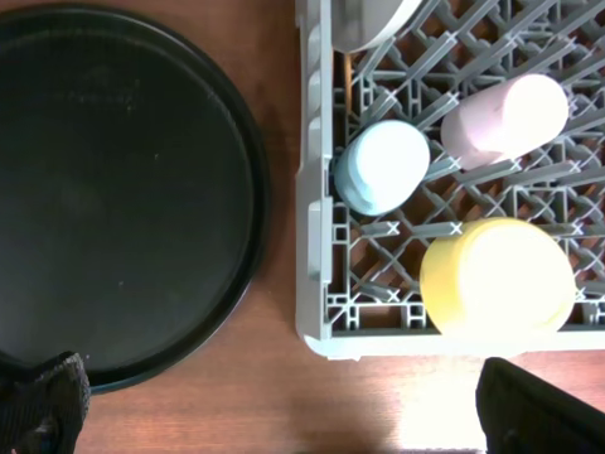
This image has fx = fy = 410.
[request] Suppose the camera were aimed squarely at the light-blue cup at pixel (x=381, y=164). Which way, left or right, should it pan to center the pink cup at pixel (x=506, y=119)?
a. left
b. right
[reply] b. right
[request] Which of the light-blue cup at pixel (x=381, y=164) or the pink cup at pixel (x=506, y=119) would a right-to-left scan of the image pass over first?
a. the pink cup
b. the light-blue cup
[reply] a. the pink cup
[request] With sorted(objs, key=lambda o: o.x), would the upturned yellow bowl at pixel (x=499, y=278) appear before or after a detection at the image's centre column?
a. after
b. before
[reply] a. after
